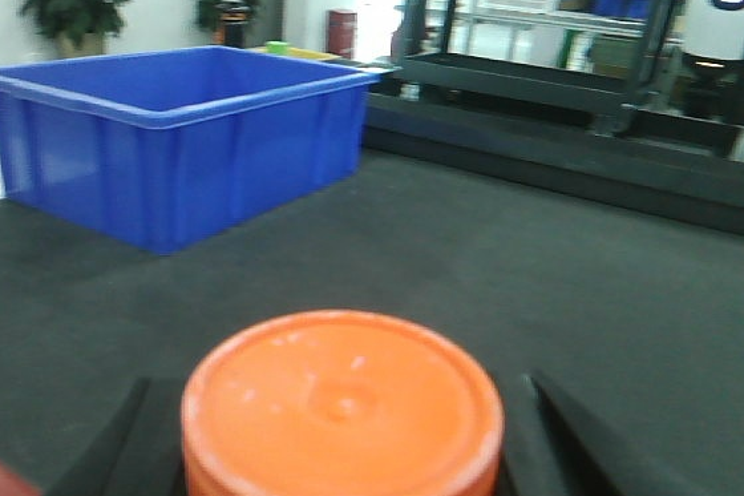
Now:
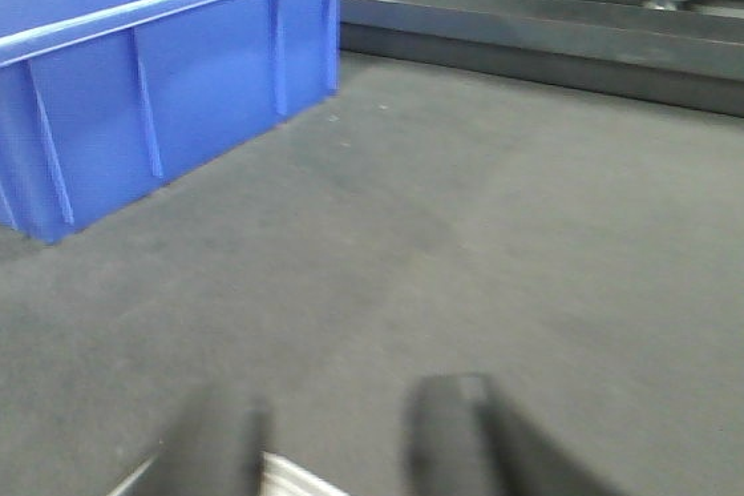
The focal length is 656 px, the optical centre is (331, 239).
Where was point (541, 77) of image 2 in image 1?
[507, 176]
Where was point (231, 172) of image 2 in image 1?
[284, 221]
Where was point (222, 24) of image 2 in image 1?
[288, 116]
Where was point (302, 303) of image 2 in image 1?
[349, 303]
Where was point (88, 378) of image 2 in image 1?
[214, 333]
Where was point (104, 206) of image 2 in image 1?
[198, 234]
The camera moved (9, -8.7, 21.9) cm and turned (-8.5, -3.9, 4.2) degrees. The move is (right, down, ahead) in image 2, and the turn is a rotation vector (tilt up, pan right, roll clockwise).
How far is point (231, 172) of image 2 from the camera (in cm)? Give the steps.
Match in image 1: (284, 221)
Lens distortion: small
With the camera's turn undone = (284, 221) rotated by (8.5, 3.9, -4.2) degrees = (324, 125)
Shift in x = 324 - 231 = 93 px
Pixels from centre = 324 - 331 = -7 px
Depth = (focal length * move right - pixels from centre * move ahead) / shift = (656 * 9 - (-7) * 21.9) / 93 = (5904 - (-153.3)) / 93 = 6057.3 / 93 = 65.1 cm
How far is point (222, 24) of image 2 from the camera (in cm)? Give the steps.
Match in image 1: (288, 116)
Lens distortion: small
With the camera's turn undone = (288, 116) rotated by (8.5, 3.9, -4.2) degrees = (319, 14)
Shift in x = 319 - 222 = 97 px
Pixels from centre = 319 - 331 = -12 px
Depth = (focal length * move right - pixels from centre * move ahead) / shift = (656 * 9 - (-12) * 21.9) / 97 = (5904 - (-262.8)) / 97 = 6166.8 / 97 = 63.6 cm
